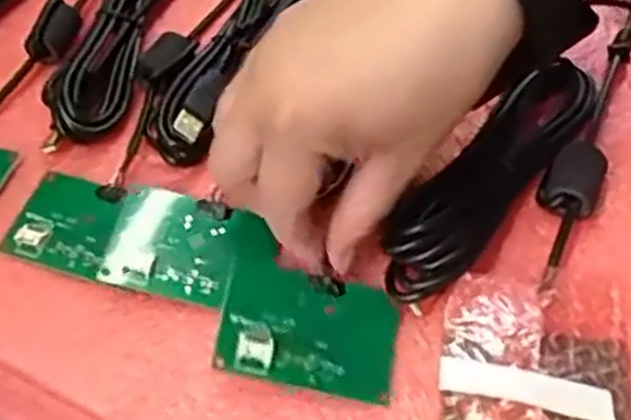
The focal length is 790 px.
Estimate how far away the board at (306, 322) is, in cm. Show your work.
Edge pixels: (221, 311), (395, 349)
True size ~ 7.1 cm
Apparent size = sqrt((395 - 221)**2 + (349 - 311)**2) = 178 px
Distance from the camera = focal length * true size / apparent size = 790 * 7.1 / 178 = 31.5 cm
